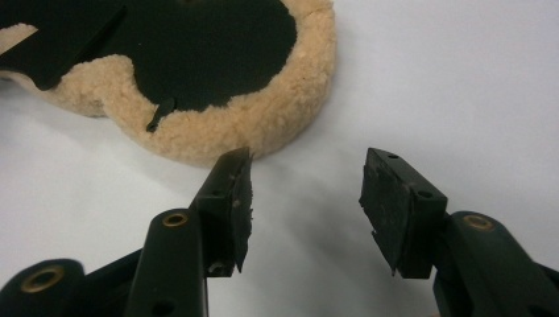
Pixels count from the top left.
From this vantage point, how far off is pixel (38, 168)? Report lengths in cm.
Pixel (38, 168) sits about 16.7 cm away.
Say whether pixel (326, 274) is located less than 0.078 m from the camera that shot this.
no
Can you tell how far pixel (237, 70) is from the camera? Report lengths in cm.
Depth: 14.1 cm.
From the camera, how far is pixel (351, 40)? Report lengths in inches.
6.9 in or so.
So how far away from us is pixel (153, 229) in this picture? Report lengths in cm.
Somewhere near 6.5 cm.
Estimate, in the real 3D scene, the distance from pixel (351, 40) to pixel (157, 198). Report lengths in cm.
Looks like 14.4 cm.
